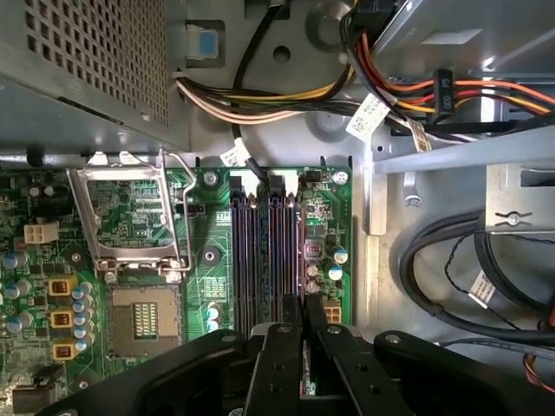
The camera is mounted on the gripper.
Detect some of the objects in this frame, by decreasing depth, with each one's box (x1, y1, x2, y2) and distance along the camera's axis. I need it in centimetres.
- multicolored wire bundle: [523, 354, 555, 393]; 20.3 cm
- black coiled cable: [399, 211, 555, 346]; 19.9 cm
- green motherboard: [0, 166, 353, 415]; 19.0 cm
- metal CPU socket bracket: [68, 149, 197, 283]; 18.7 cm
- multicolored wire bundle: [174, 6, 555, 125]; 18.4 cm
- perforated metal power supply: [0, 0, 186, 148]; 10.0 cm

